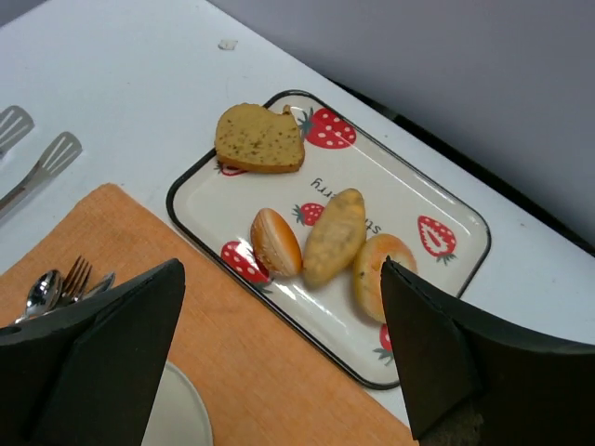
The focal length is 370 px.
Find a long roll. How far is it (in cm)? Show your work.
Location: (335, 236)
Edges: (308, 285), (362, 195)
Apparent span = √((362 − 308)² + (285 − 195)²) = 105 px
Real span ≈ 12.6 cm
Distance from the camera = focal length × real span / apparent span = 370 × 12.6 / 105 = 44.4 cm
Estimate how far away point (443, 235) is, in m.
0.464
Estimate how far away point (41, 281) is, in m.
0.383
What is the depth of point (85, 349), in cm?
8.0
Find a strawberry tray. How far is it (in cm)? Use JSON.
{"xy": [465, 218], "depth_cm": 47.3}
